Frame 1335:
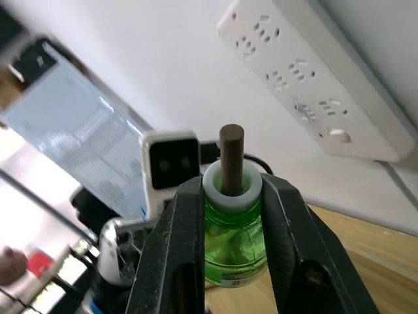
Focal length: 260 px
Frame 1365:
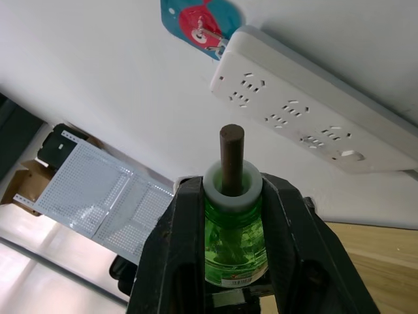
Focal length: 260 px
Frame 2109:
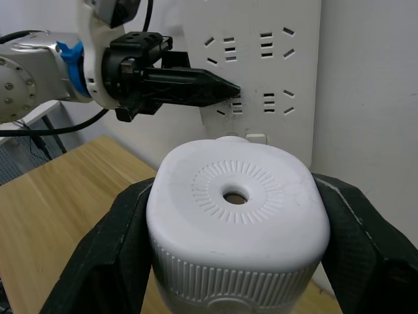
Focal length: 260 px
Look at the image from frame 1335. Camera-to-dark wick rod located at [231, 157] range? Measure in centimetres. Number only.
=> 8.0
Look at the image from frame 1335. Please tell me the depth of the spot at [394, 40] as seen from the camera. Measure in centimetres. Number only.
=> 16.8
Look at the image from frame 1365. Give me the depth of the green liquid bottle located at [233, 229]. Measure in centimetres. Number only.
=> 9.3
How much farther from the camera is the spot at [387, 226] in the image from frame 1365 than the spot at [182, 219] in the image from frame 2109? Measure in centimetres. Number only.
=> 34.3
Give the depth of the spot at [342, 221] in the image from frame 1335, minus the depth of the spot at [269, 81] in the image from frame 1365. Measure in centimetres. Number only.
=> 20.9
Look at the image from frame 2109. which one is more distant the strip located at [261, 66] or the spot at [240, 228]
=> strip located at [261, 66]
